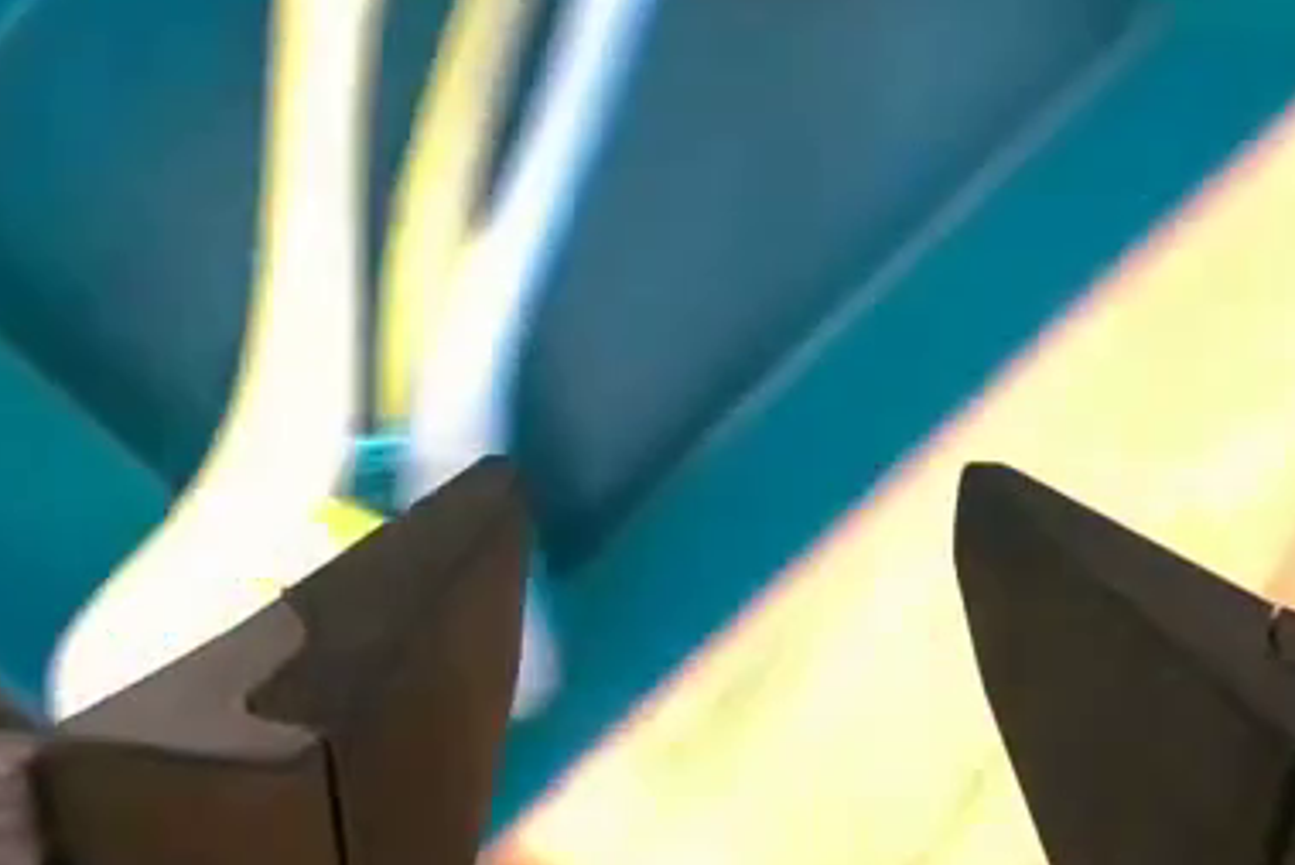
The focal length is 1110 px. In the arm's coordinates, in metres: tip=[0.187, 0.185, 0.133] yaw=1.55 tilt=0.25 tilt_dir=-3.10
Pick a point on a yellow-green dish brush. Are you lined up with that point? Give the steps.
Yellow-green dish brush: at (298, 217)
Where the gripper would land: (721, 352)
Gap right in the picture ≈ -0.074 m
Gap up in the picture ≈ 0.030 m
Picture right, in the arm's axes = (cos(yaw), sin(yaw)) = (cos(1.55), sin(1.55)) = (0.021, 1.000)
Picture up, in the arm's axes = (-sin(yaw), cos(yaw)) = (-1.000, 0.021)
Move = gap right · picture right + gap up · picture up = -0.074 · (0.021, 1.000) + 0.030 · (-1.000, 0.021) = (-0.032, -0.073) m
New position = tip + move = (0.187, 0.185) + (-0.032, -0.073) = (0.155, 0.112) m
Distance to move = √((-0.032)² + (-0.073)²) = 0.080 m
Lined up (within 0.02 m)? 0.080 ≥ 0.02, so no
